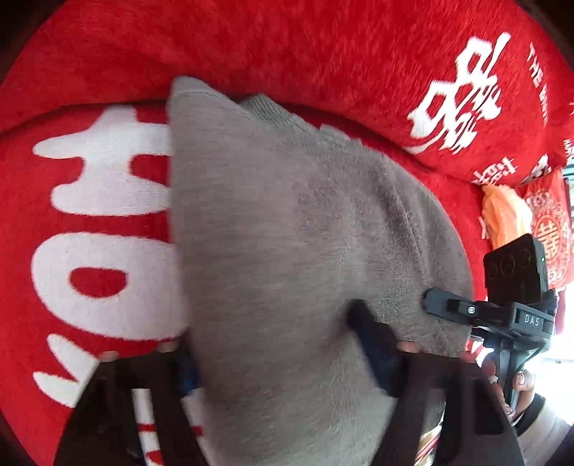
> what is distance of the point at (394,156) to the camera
Approx. 20.0 centimeters.
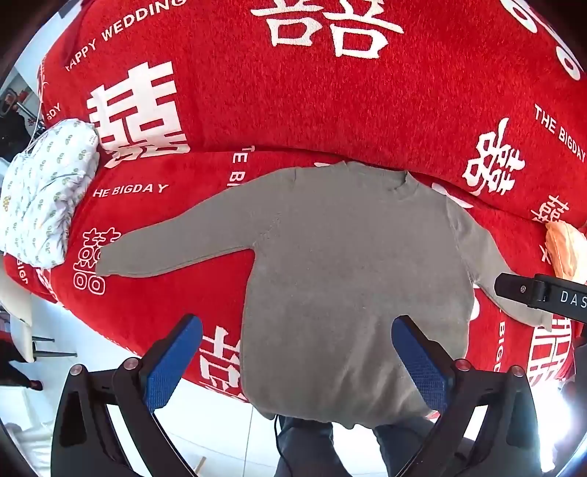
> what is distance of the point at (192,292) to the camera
Approx. 37.0 centimeters.
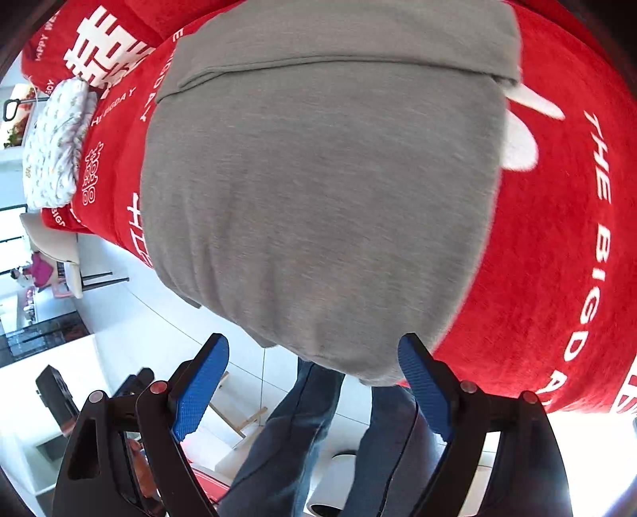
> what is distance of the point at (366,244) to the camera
Approx. 17.3 centimeters.
